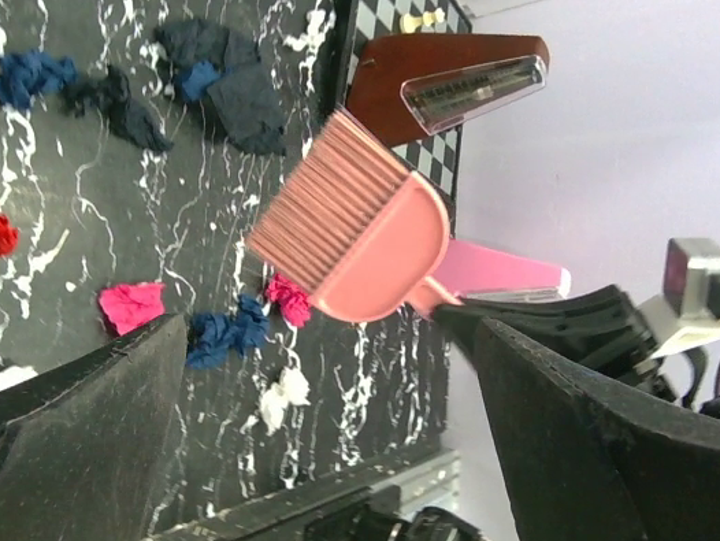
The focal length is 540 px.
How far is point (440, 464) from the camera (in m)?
0.837
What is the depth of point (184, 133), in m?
0.447
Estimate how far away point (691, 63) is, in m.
0.734
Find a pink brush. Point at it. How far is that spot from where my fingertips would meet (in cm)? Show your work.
Where the fingertips would meet: at (329, 330), depth ≈ 14.9 cm
Pink brush: at (353, 229), depth ≈ 34.1 cm
Ahead = object depth - fingertip depth = 34.1 - 14.9 = 19.2 cm
Right of the fingertips ≈ 1.3 cm
Down from the fingertips ≈ -4.0 cm
Distance = √(ahead² + right² + down²) = √(19.2² + 1.3² + (-4.0)²) = 19.7 cm
